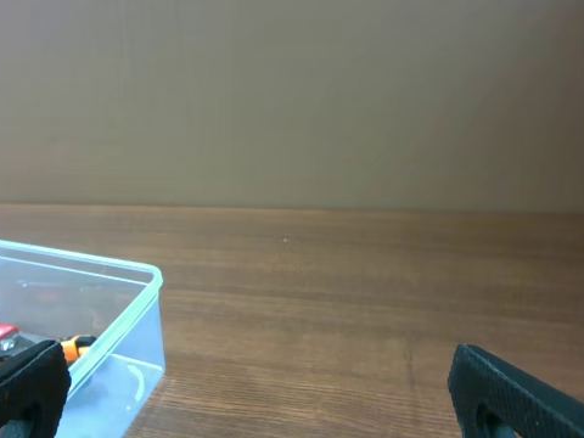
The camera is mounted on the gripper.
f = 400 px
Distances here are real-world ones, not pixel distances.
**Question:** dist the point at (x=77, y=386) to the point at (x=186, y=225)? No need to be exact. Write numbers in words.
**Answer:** Sixteen inches.

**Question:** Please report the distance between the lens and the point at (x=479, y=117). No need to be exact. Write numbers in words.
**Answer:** Twenty-two inches.

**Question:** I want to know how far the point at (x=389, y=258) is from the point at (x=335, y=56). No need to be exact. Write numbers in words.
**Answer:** Eleven inches.

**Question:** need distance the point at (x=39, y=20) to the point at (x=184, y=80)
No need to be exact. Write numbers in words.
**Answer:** Nine inches.

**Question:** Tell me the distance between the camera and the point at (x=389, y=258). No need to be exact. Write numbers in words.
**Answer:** Twenty inches.

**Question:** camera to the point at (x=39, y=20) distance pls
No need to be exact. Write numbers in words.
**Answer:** Twenty-one inches.

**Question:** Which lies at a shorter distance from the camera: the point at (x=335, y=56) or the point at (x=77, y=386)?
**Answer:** The point at (x=77, y=386).

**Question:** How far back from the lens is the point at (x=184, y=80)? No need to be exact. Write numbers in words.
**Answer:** Twenty-two inches.

